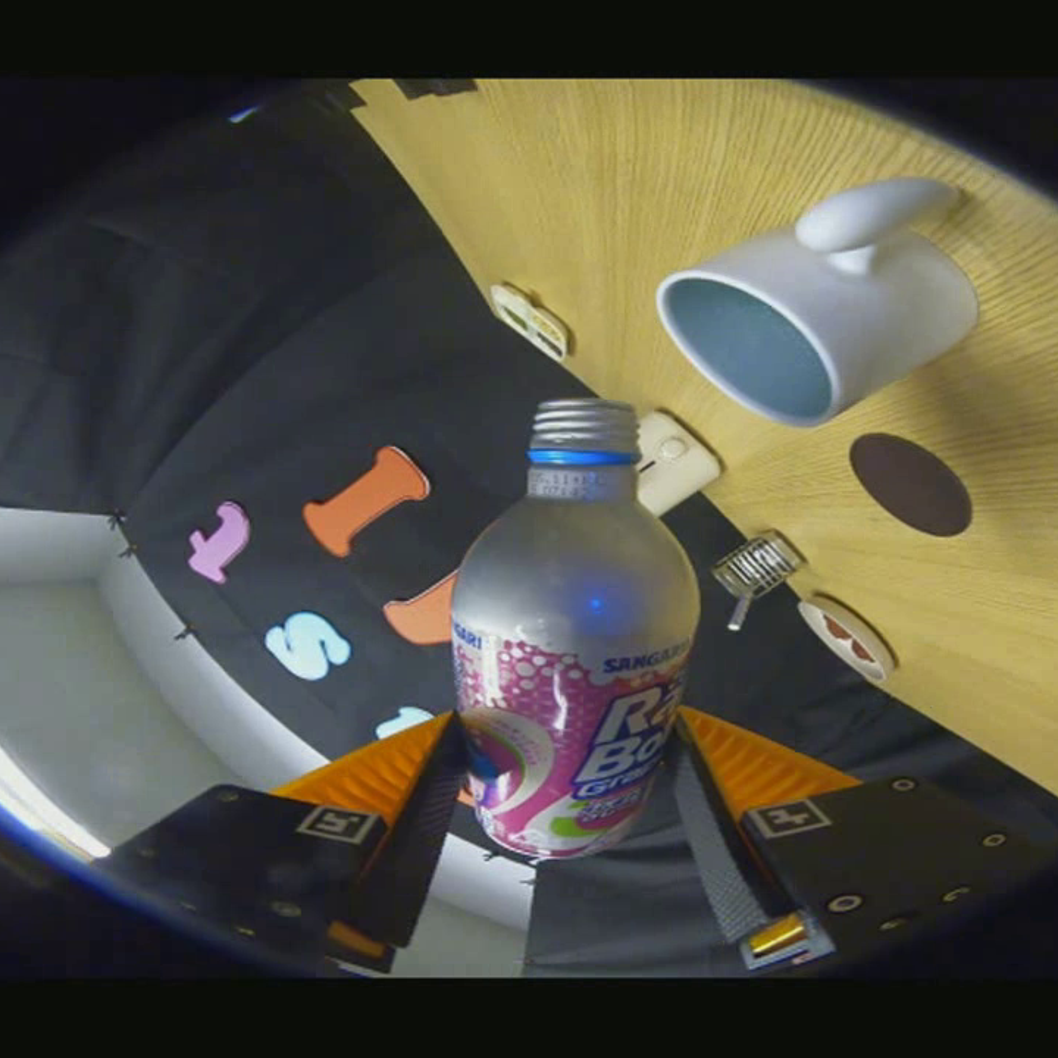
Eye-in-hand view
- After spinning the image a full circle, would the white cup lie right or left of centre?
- Right.
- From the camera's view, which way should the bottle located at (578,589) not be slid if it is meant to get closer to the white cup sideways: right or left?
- Left.
